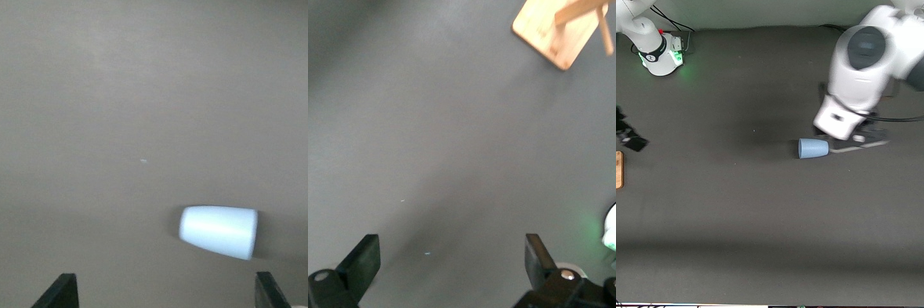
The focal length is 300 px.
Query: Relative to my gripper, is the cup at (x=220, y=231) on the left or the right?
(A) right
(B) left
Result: (A) right
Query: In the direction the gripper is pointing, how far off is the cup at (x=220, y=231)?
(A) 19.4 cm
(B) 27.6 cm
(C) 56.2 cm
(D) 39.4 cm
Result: (B) 27.6 cm
